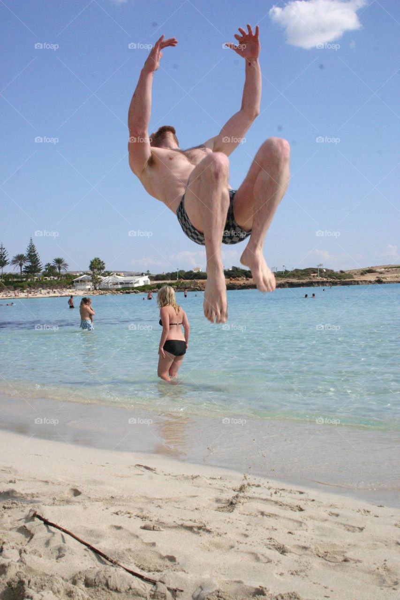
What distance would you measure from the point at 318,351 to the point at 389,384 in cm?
540

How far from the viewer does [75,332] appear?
81.9 ft

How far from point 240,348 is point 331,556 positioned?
44.0 feet

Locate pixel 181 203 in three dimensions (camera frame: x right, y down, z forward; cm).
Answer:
(-11, -58, 309)

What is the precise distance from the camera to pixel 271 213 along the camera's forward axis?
2.89 meters

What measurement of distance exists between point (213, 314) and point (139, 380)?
30.1ft

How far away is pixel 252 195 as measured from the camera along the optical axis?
2.91 m

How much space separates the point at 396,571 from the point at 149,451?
3.50 meters

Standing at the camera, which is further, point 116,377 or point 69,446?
point 116,377

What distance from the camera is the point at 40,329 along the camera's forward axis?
27281 millimetres

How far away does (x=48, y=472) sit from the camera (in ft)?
16.5

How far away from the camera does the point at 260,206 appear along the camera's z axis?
2.88 metres

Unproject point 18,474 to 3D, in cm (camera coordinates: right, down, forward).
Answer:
(-172, 166, 488)

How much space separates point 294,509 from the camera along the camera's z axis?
4.34 meters

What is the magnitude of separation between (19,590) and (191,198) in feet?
7.80

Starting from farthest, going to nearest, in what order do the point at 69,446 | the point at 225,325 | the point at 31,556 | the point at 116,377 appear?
the point at 225,325 → the point at 116,377 → the point at 69,446 → the point at 31,556

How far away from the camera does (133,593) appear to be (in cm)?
287

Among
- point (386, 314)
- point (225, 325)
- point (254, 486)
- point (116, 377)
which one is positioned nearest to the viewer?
point (254, 486)

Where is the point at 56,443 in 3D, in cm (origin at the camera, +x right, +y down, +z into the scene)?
(-183, 182, 653)

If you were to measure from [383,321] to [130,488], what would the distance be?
22.1 meters

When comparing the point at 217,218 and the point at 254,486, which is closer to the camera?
the point at 217,218

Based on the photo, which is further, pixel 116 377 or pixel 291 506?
pixel 116 377

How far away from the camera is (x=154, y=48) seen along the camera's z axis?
2.97 meters
